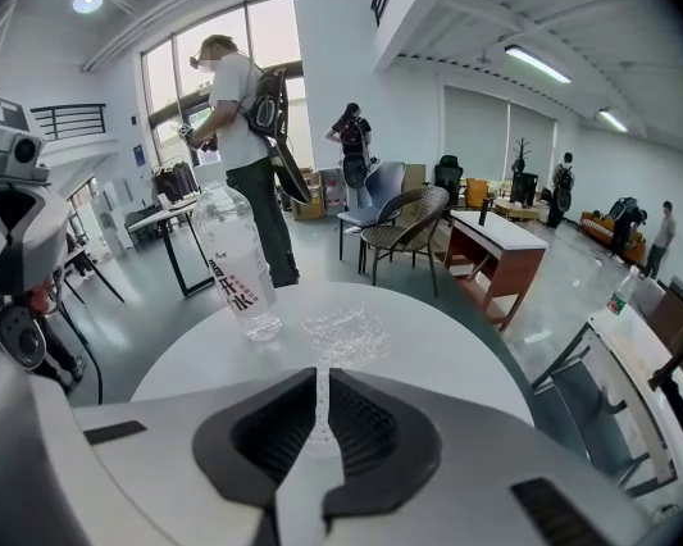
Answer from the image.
- Give me the range from the camera to pixel <299, 122>. (in metres) Round it. Number only.
= 3.0
- What distance is pixel <392, 123> from the camera at, in metres? Round it. Number only.
= 2.9
- Which of the two, pixel <362, 300> or pixel <347, 246>, is further from the camera?
= pixel <347, 246>
- What's the distance from my viewpoint to pixel <481, 142>, in metres? Round it. Number only.
= 3.1
